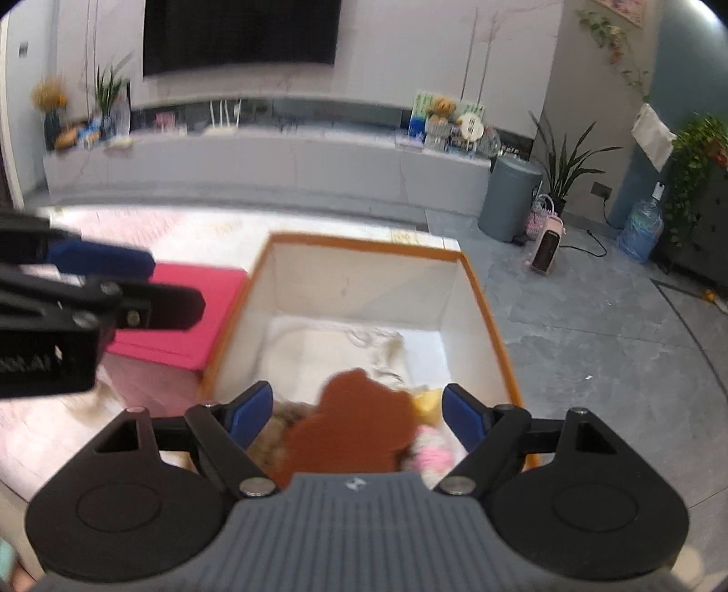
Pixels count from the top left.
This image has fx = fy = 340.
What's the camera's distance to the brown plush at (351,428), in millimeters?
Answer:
214
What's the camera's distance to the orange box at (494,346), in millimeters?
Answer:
257
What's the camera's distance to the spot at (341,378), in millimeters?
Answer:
245
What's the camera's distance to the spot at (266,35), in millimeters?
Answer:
1257
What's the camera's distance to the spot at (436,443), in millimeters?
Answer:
219
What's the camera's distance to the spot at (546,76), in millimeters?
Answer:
1335
